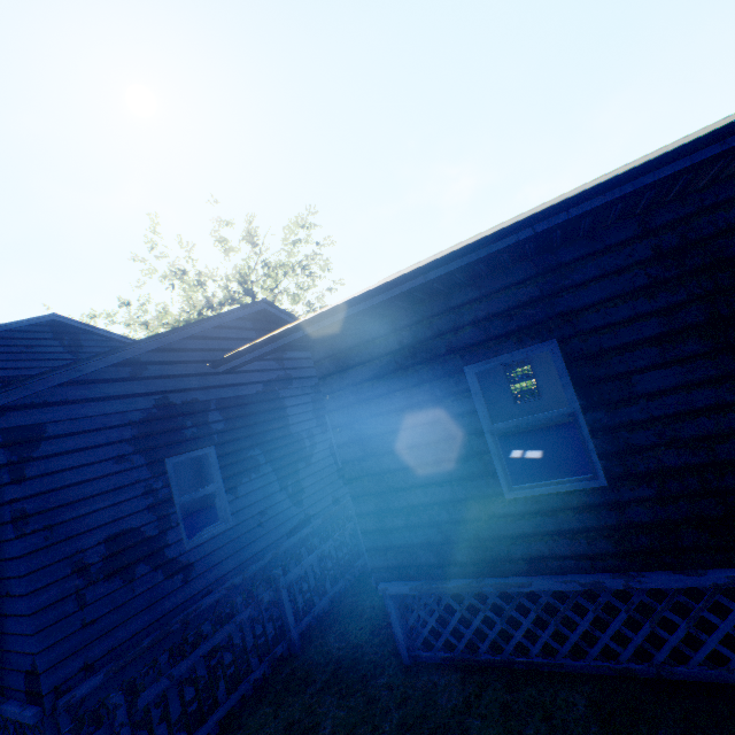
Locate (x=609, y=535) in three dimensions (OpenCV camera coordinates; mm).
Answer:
(2500, 1740, 3801)

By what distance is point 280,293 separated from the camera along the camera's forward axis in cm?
3594

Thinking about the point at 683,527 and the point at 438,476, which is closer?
the point at 683,527

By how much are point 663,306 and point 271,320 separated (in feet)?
28.0

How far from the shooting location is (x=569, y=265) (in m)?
3.87

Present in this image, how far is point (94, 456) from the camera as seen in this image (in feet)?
18.3

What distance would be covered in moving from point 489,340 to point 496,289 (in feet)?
1.91

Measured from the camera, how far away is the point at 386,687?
4.64 meters

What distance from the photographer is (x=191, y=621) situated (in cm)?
614

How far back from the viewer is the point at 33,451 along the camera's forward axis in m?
5.00

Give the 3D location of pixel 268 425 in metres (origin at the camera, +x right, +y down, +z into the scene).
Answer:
(-2.39, 1.39, 8.83)

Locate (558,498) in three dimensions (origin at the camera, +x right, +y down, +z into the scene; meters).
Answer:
(2.08, 1.43, 4.00)

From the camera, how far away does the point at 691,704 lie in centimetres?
337

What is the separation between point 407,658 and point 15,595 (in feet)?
16.7

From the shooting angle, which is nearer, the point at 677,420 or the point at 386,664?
the point at 677,420

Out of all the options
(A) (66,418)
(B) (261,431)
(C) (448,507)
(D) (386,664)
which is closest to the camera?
(C) (448,507)

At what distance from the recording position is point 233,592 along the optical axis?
693cm

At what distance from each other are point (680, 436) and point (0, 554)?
8084mm

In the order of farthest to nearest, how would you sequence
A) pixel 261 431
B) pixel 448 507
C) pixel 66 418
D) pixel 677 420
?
pixel 261 431 > pixel 66 418 > pixel 448 507 > pixel 677 420

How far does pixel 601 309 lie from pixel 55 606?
743 cm

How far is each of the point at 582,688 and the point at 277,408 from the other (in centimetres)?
744

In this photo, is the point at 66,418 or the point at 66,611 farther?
the point at 66,418

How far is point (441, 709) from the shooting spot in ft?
13.4
